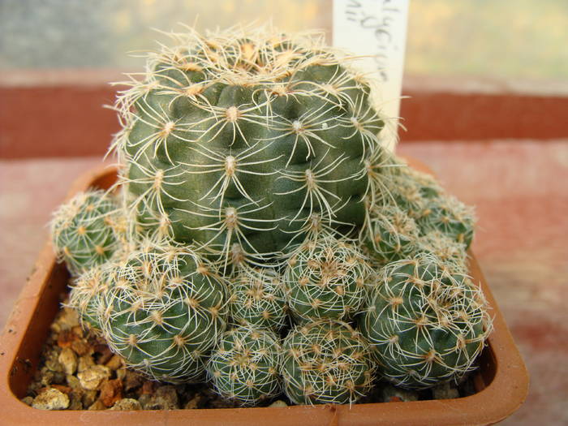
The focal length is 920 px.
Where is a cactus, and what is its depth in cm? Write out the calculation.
Position in the image: (269, 230)
Opposite edges: (117, 139), (477, 353)
Size in pixels = sqrt((477 - 117)^2 + (353 - 139)^2) = 419 px
Real size ≈ 6.6 cm
Depth = focal length * real size / size in pixels = 920 * 6.6 / 419 = 14.5 cm
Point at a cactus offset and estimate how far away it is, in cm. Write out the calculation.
Position in the image: (424, 322)
Opposite edges: (410, 260), (439, 380)
Size in pixels = sqrt((439 - 410)^2 + (380 - 260)^2) = 123 px
Real size ≈ 1.9 cm
Depth = focal length * real size / size in pixels = 920 * 1.9 / 123 = 14.2 cm
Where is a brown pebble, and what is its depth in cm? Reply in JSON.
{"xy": [51, 400], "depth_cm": 14.8}
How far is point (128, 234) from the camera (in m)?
0.158
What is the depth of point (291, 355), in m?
0.139
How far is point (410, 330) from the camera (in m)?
0.138
